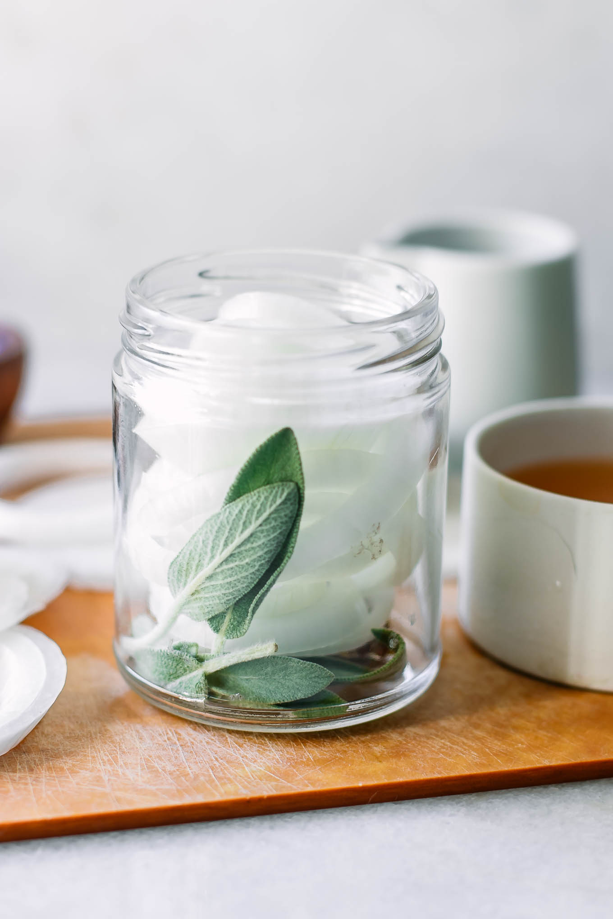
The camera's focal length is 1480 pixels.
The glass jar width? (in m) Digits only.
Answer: 0.07
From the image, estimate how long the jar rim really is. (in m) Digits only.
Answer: 0.07
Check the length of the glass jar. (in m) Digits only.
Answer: 0.10
